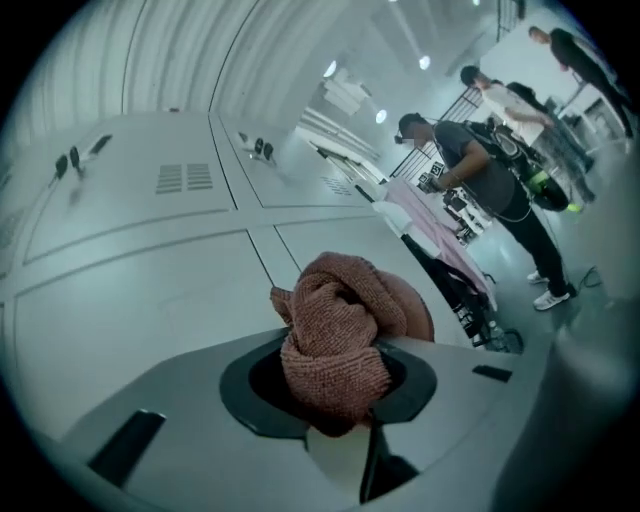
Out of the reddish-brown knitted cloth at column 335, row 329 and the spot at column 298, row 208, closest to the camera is the reddish-brown knitted cloth at column 335, row 329.
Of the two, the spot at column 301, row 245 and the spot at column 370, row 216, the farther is the spot at column 370, row 216.
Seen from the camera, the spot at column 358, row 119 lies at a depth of 348.7 centimeters.
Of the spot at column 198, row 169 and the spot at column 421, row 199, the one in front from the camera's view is the spot at column 198, row 169.
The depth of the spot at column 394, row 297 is 9.1 centimeters.
